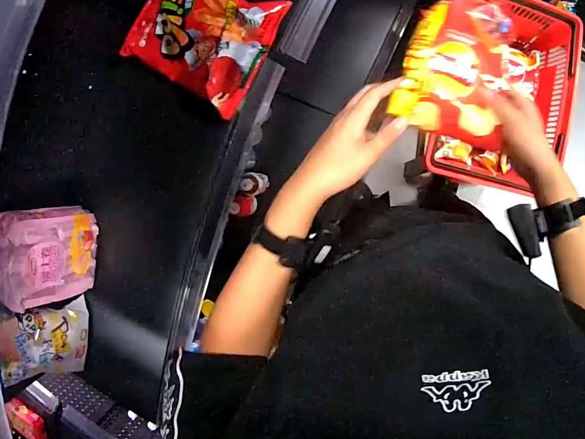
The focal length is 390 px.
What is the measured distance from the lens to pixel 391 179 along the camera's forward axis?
1394 millimetres

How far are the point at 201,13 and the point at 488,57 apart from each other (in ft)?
1.239

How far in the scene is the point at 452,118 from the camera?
420mm

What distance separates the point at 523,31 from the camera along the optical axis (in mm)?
795

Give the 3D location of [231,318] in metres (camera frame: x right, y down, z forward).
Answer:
(-0.068, 0.106, 0.403)

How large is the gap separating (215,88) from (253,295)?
265 mm

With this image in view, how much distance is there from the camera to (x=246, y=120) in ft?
1.727

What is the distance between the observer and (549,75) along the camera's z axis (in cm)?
74.6

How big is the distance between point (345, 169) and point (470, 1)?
10.02 inches

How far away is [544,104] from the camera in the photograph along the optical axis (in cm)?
76.3

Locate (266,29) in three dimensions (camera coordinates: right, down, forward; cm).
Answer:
(-4.1, -23.9, 44.6)

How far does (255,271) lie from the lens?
40.6 centimetres

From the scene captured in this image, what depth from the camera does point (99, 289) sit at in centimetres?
61.4

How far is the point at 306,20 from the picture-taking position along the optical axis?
49.5cm

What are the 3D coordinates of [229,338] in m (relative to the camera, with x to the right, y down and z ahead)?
(-0.072, 0.128, 0.401)
